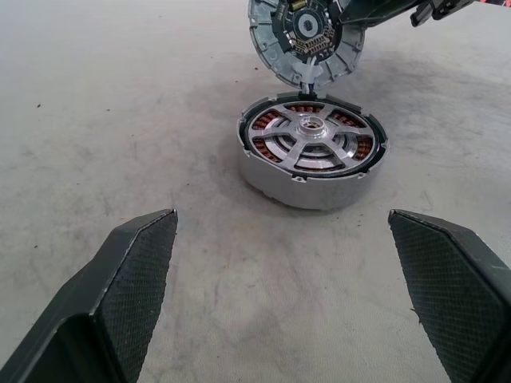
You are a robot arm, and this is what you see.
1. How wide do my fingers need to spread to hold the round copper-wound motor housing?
Just about 3.4 in.
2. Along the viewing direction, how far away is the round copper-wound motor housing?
The round copper-wound motor housing sits about 7.6 in away.
